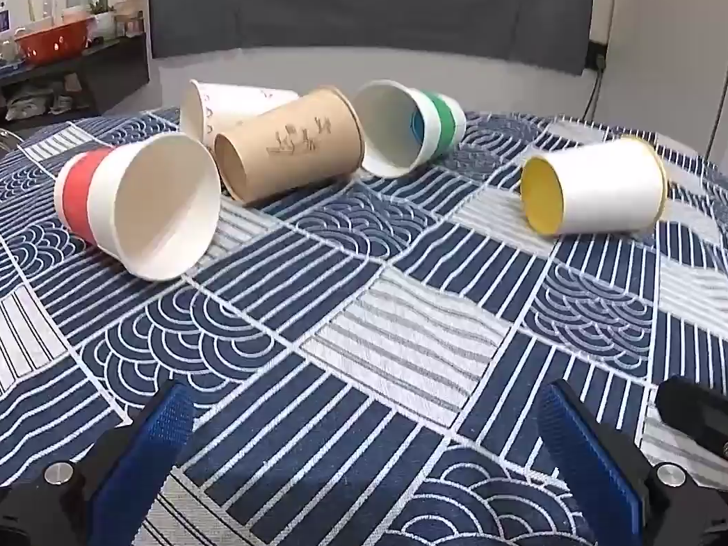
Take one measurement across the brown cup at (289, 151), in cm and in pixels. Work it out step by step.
Actual size: about 5.5 cm
Edges: (276, 108), (301, 186)
Size in pixels = sqrt((301 - 276)^2 + (186 - 108)^2) = 82 px
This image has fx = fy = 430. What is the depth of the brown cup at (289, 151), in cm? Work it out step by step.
Depth = focal length * actual size / size in pixels = 430 * 5.5 / 82 = 28.8 cm
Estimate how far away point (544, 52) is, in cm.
97.7
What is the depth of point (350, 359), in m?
0.176
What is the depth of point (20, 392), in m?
0.136
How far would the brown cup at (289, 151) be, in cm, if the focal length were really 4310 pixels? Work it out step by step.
Depth = focal length * actual size / size in pixels = 4310 * 5.5 / 82 = 289.1 cm
